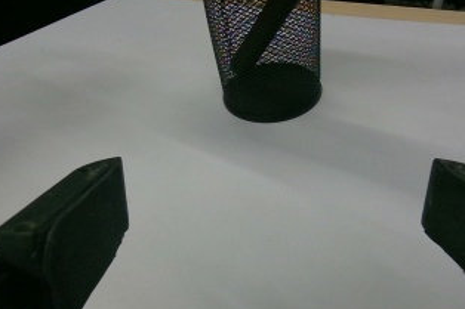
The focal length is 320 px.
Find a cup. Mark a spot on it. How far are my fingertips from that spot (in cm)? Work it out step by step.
Where the fingertips would meet: pixel (270, 168), depth ≈ 11.2 cm
Cup: pixel (267, 46), depth ≈ 20.6 cm
Forward = object depth - fingertip depth = 20.6 - 11.2 = 9.4 cm
Right of the fingertips ≈ 0.5 cm
Down from the fingertips ≈ -7.3 cm
Total distance = sqrt(forward^2 + right^2 + down^2) = sqrt(9.4^2 + 0.5^2 + (-7.3)^2) = 11.9 cm
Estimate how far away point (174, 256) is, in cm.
17.5
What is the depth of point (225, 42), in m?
0.21
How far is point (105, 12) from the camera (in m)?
0.50
